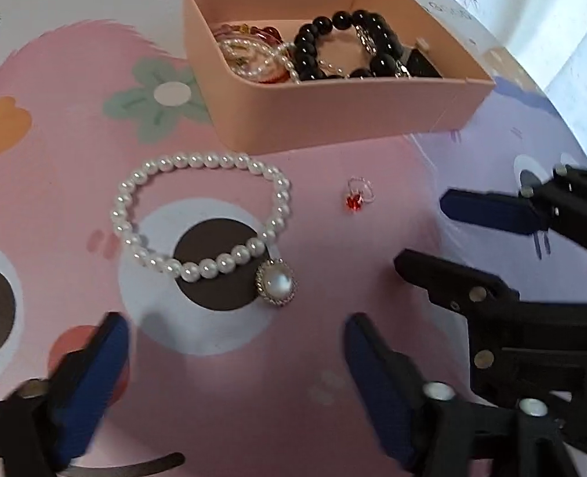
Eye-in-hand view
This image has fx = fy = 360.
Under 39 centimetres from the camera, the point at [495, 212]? yes
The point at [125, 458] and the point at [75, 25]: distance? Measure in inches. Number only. 10.8
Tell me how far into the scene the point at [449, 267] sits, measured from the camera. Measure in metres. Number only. 0.139
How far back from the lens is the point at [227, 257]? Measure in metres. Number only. 0.143
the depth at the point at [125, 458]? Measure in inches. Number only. 4.0
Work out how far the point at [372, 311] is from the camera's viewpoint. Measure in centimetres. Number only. 15.5
